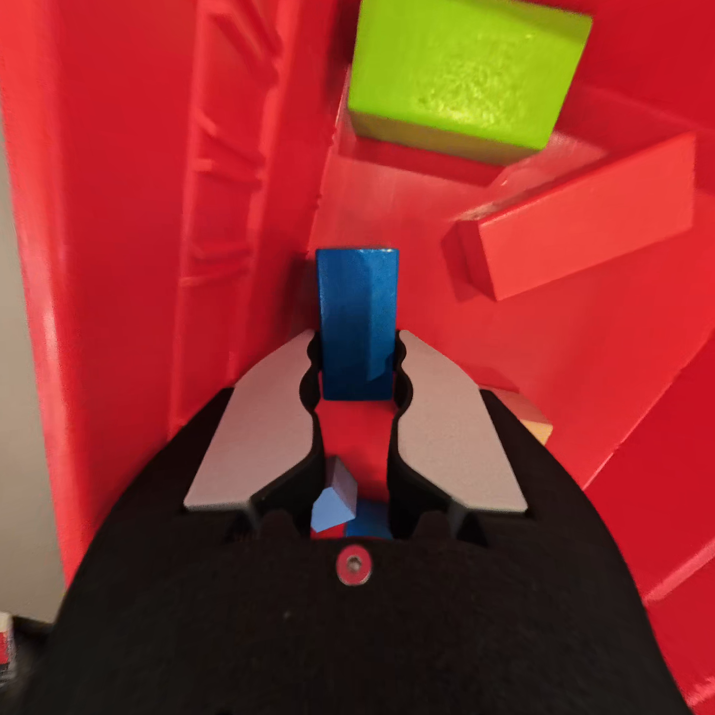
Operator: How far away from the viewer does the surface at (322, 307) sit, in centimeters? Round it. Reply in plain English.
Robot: Relative to the camera, the surface at (322, 307) sits at a depth of 11 centimeters.
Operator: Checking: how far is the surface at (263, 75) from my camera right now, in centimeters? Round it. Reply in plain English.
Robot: The estimated depth of the surface at (263, 75) from the camera is 7 centimeters.
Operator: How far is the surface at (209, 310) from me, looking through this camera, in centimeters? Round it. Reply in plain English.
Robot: The surface at (209, 310) appears at a camera distance of 8 centimeters.
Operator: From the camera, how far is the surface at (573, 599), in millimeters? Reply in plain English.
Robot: Seen from the camera, the surface at (573, 599) lies at a depth of 49 millimeters.
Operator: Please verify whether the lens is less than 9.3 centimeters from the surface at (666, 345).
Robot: no
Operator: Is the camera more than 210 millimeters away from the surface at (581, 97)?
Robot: no
